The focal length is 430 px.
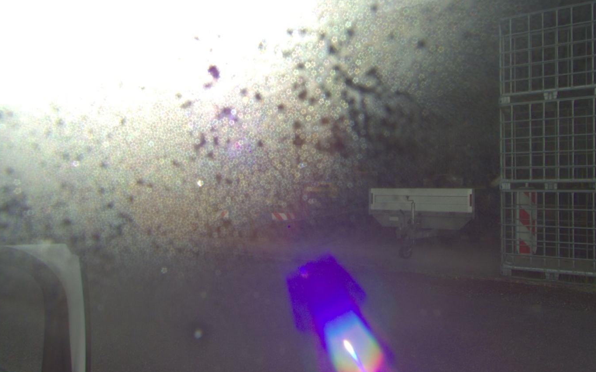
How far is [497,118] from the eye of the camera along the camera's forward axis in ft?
63.3

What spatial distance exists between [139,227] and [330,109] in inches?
450

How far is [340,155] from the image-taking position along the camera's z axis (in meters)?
17.2

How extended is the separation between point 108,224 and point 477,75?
12.6m

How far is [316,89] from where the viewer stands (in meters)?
16.9

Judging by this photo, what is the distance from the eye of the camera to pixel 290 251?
8.18m

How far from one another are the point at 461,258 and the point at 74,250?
7458 mm

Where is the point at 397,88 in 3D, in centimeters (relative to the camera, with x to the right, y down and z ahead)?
(372, -356, 1665)

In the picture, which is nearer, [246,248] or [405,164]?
[246,248]

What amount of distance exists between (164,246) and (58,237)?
3.41 meters

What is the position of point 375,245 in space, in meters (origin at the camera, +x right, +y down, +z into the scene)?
(1.59, 1.18, 9.16)

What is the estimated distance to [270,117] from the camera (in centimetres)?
2130

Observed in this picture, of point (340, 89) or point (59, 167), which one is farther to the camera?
point (59, 167)

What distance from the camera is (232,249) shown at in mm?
8329

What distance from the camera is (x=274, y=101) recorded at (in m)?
18.9

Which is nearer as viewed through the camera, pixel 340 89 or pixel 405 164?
pixel 340 89

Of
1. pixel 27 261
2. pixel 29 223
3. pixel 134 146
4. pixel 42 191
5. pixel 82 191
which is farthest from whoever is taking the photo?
pixel 134 146

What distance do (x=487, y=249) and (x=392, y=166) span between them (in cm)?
951

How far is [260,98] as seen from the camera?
1817cm

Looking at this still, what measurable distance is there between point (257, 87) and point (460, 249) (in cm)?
1075

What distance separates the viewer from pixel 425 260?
24.6 feet

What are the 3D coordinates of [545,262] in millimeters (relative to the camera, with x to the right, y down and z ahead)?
(3621, 1079, 6706)

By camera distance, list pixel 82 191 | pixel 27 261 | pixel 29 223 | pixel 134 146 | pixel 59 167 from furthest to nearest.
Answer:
pixel 134 146 > pixel 59 167 > pixel 82 191 > pixel 29 223 > pixel 27 261
